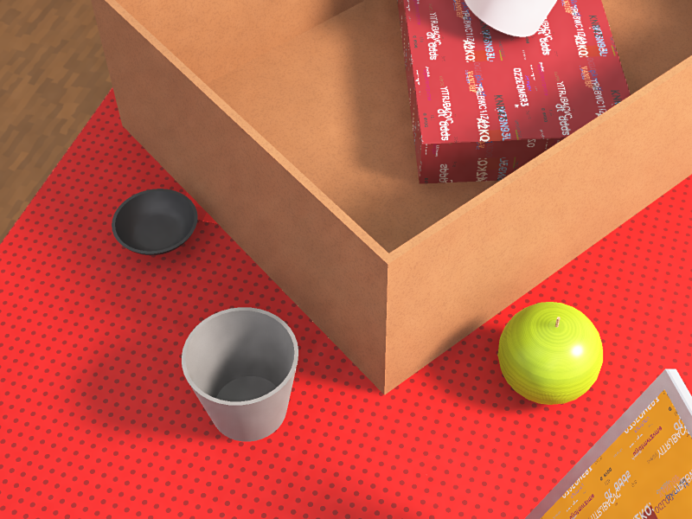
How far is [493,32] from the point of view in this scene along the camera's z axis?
1.042 m

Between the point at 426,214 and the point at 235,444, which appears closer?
the point at 235,444

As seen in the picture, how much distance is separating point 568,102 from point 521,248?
0.652 ft

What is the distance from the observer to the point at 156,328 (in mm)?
898

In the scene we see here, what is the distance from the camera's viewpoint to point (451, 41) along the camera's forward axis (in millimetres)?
1035

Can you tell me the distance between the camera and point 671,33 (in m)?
1.119

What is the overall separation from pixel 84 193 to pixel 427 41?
1.181ft

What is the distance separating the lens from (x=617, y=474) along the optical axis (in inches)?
25.81

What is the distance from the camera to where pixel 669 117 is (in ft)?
2.882

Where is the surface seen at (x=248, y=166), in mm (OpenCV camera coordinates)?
(-76, -73, 834)

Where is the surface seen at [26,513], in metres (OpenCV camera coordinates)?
(-0.239, 0.190, 0.795)

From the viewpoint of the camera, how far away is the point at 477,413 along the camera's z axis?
0.843 metres

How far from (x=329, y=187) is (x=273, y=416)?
266 mm

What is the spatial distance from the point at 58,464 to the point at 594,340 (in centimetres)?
42.2

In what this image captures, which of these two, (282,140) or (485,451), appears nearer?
(485,451)

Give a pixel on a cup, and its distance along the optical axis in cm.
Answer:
(242,370), 85.7 cm

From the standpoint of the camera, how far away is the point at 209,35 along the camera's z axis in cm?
104.1

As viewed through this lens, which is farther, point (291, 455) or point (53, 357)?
point (53, 357)
